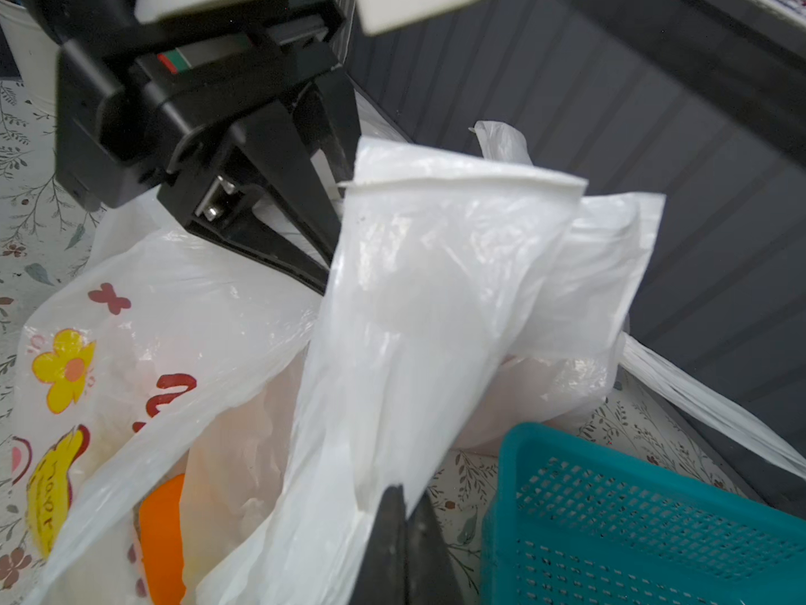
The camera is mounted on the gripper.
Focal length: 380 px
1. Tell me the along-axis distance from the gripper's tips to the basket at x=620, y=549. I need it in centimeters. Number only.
15.6
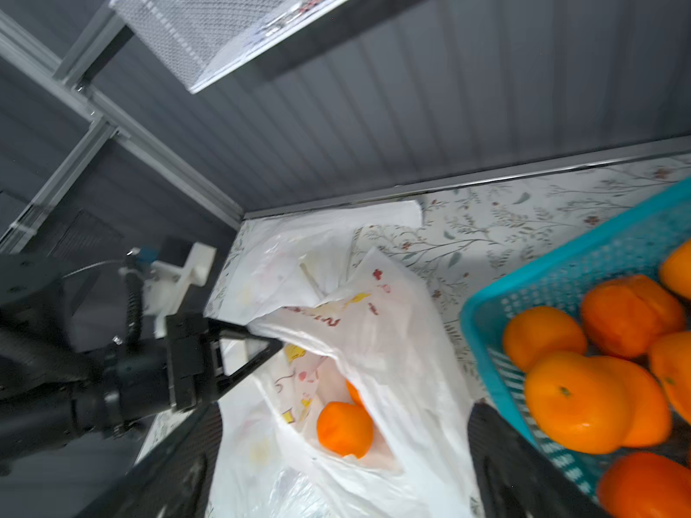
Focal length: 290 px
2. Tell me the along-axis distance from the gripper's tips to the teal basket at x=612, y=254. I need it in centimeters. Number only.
19.6
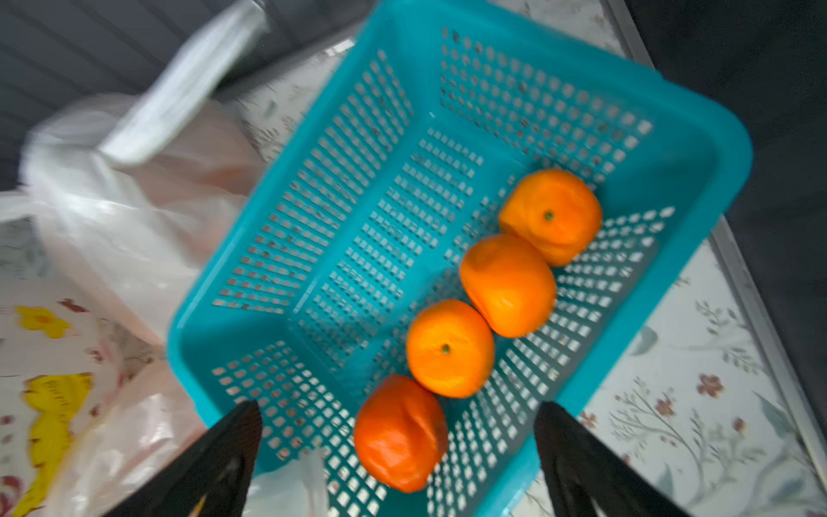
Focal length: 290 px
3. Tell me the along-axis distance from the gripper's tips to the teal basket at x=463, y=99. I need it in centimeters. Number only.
23.8
